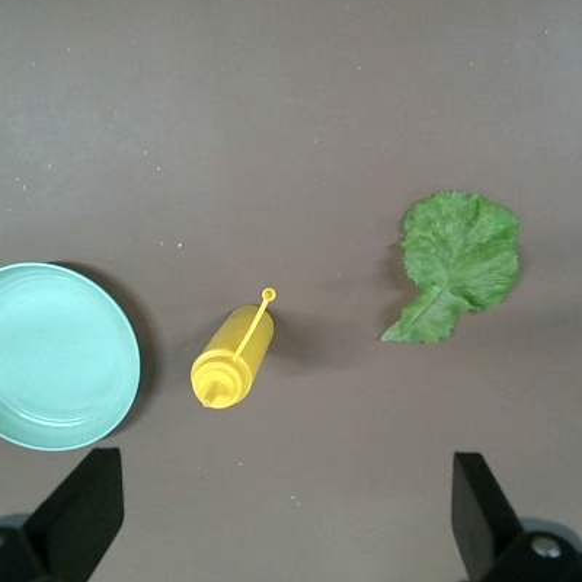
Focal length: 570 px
<question>Sweeping the floppy lettuce closer to the yellow bottle at (224, 373): fingers go on which side of the floppy lettuce, left or right, in the camera view?</question>
<answer>right</answer>
<question>To tow the yellow bottle at (224, 373) farther from the floppy lettuce, which way should the robot drag it, right or left?</question>
<answer>left</answer>
<question>A scan reads the image's pixels row by row starting from the top. Which does it reach first, the yellow bottle at (224, 373) or the floppy lettuce?</question>
<answer>the floppy lettuce</answer>
